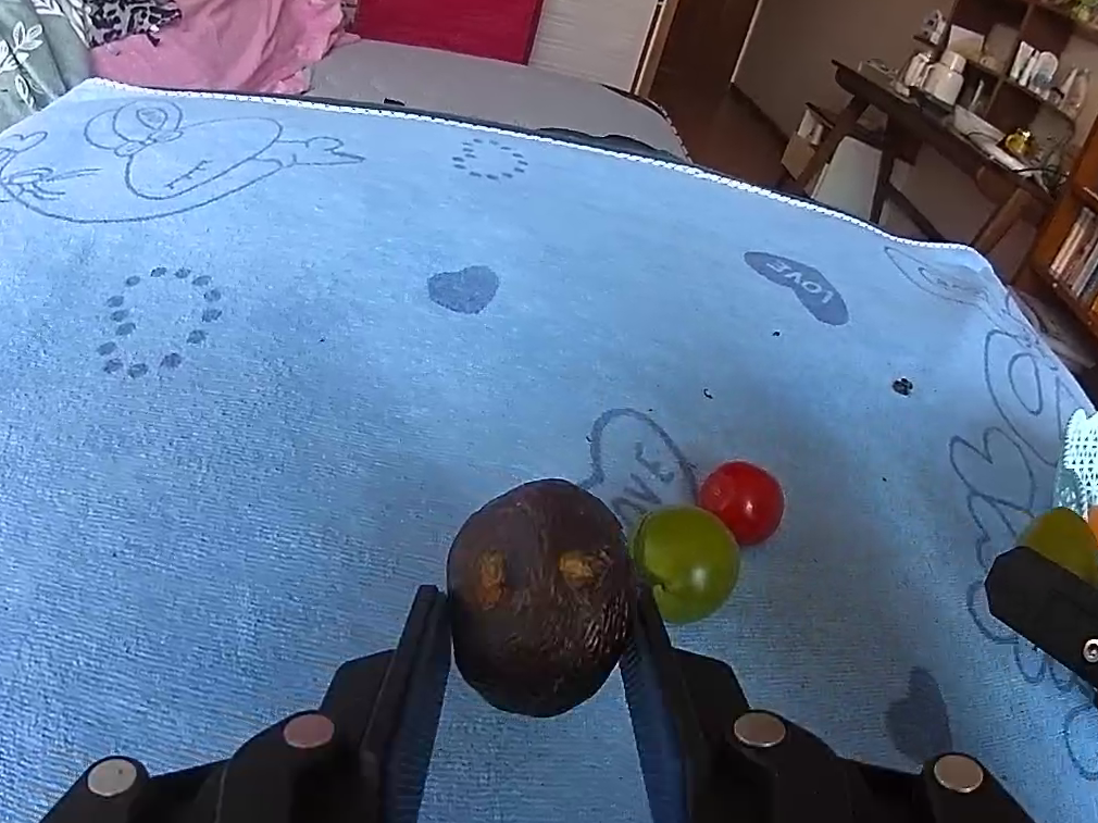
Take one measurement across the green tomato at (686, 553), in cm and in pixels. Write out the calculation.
Real size ~ 3.3 cm
Endpoints: (663, 507), (715, 611)
Apparent size = sqrt((715 - 663)**2 + (611 - 507)**2) = 116 px
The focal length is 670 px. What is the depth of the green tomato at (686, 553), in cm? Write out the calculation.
Distance = focal length * real size / apparent size = 670 * 3.3 / 116 = 19.1 cm
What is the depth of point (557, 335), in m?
0.280
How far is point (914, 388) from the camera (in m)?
0.322
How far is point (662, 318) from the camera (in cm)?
31.1
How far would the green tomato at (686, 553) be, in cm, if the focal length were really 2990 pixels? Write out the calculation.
Distance = focal length * real size / apparent size = 2990 * 3.3 / 116 = 85.1 cm
